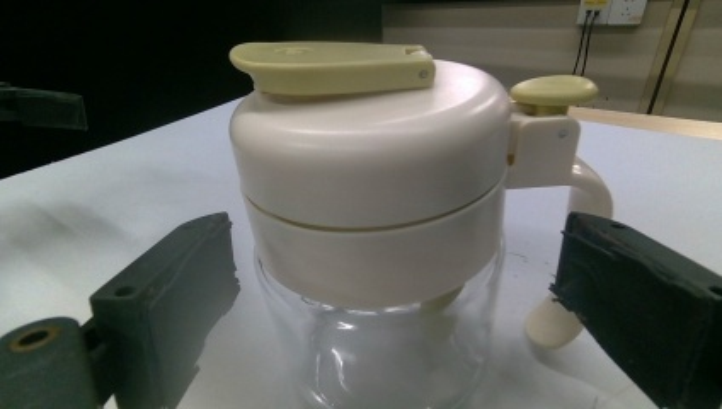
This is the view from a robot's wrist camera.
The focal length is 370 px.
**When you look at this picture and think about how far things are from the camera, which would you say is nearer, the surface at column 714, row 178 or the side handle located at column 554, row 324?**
the side handle located at column 554, row 324

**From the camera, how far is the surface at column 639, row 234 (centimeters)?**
~7.9 cm

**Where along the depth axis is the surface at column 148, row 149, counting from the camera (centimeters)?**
~40.0 cm

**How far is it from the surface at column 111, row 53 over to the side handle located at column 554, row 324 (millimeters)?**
~824 mm

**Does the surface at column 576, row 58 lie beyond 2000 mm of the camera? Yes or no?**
no

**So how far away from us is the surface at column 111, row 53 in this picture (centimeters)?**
~68.0 cm

